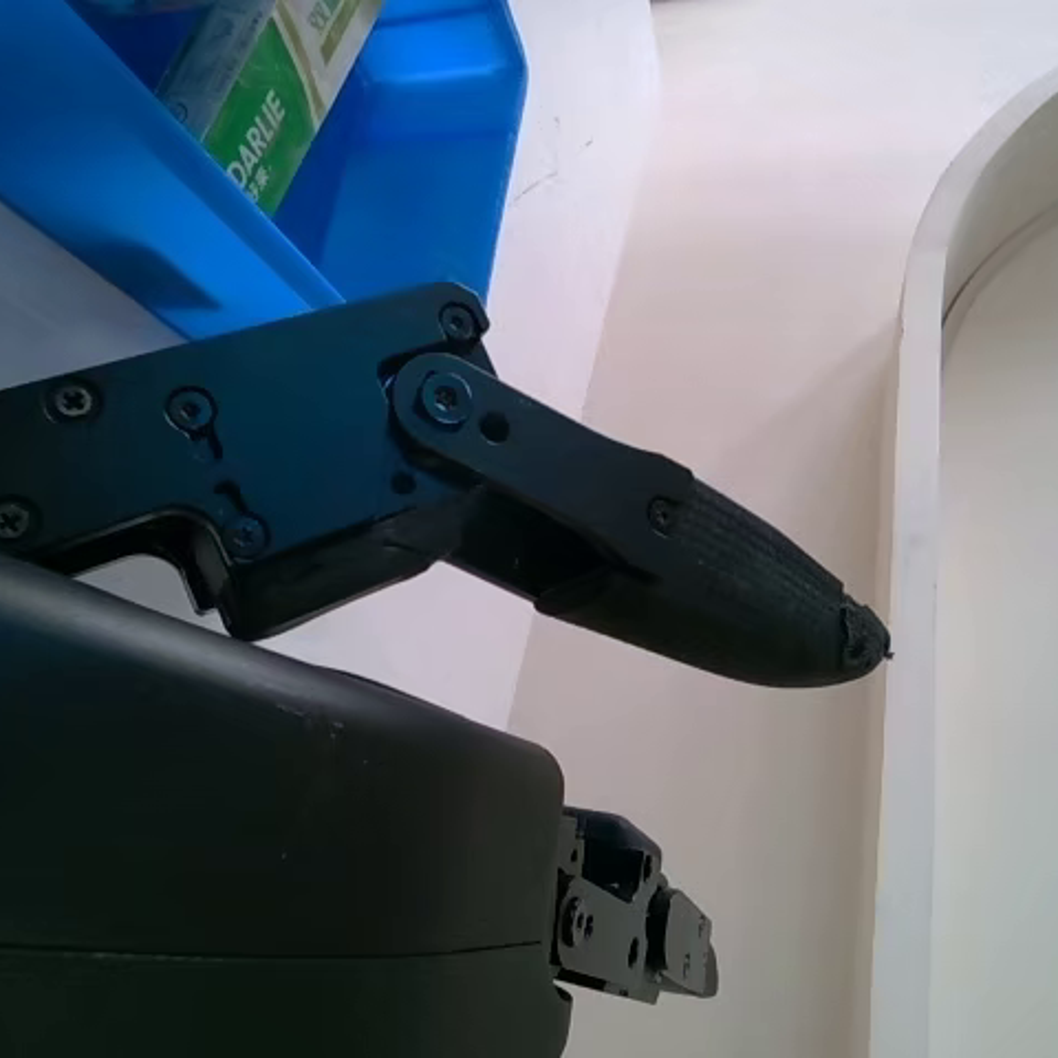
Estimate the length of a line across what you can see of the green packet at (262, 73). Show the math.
Real size ≈ 4.4 cm
Edge pixels: (194, 38), (329, 108)
Apparent size = √((329 − 194)² + (108 − 38)²) = 152 px
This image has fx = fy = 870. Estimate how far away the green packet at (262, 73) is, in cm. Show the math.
Depth = focal length × real size / apparent size = 870 × 4.4 / 152 = 25.2 cm
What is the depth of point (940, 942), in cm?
77.9
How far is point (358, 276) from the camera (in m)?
0.332
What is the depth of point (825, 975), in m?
0.809
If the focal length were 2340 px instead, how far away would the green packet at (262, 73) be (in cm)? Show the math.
Depth = focal length × real size / apparent size = 2340 × 4.4 / 152 = 67.7 cm
